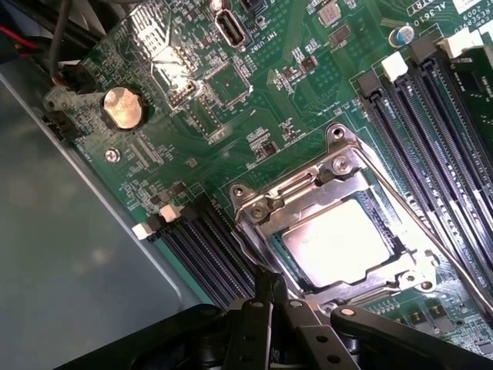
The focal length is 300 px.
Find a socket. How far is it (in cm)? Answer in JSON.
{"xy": [338, 223], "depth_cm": 14.7}
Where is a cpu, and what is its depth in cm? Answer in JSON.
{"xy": [335, 243], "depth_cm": 15.1}
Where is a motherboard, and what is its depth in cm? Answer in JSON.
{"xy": [192, 101], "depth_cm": 14.5}
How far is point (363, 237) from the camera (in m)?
0.148
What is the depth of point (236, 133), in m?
0.147
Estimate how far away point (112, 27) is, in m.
0.154
